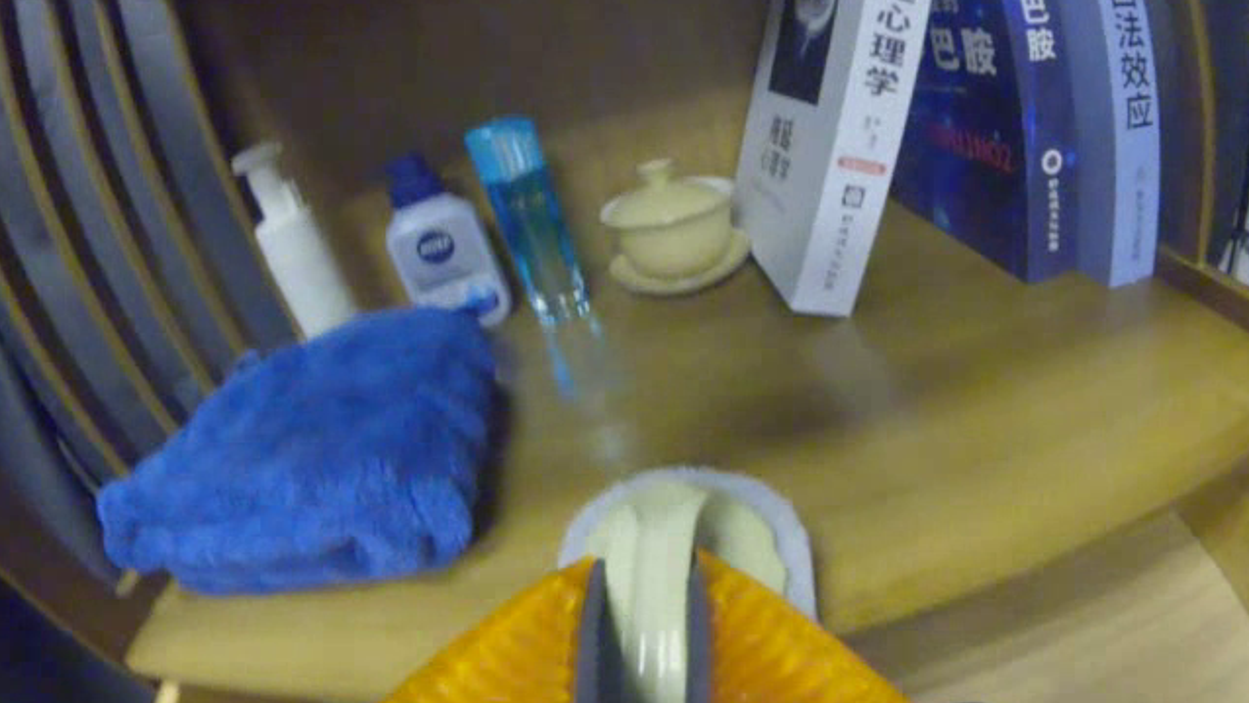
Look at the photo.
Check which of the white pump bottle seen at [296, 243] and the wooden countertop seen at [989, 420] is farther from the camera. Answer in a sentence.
Of the white pump bottle seen at [296, 243] and the wooden countertop seen at [989, 420], the more remote from the camera is the white pump bottle.
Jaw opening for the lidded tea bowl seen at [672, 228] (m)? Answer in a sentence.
The physical width of the lidded tea bowl seen at [672, 228] comes out to 0.07 m.
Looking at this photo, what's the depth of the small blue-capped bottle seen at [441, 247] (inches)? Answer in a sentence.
Measured from the camera, the small blue-capped bottle seen at [441, 247] is 15 in away.
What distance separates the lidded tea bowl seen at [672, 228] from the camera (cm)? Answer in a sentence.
The lidded tea bowl seen at [672, 228] sits 35 cm from the camera.
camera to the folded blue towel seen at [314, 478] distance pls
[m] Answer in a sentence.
From the lens, the folded blue towel seen at [314, 478] is about 0.19 m away.
